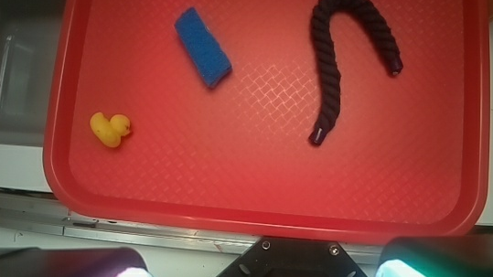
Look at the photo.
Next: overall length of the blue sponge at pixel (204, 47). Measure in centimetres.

Looks like 7 cm.

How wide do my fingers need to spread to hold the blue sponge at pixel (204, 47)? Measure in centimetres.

Around 3 cm, I'd say.

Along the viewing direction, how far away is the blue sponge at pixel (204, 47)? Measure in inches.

That's 11 in.

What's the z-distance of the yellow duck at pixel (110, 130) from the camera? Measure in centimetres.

Somewhere near 27 cm.

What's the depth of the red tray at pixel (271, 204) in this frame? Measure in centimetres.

Roughly 28 cm from the viewpoint.

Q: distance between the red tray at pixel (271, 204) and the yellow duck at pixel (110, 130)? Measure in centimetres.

16 cm or so.

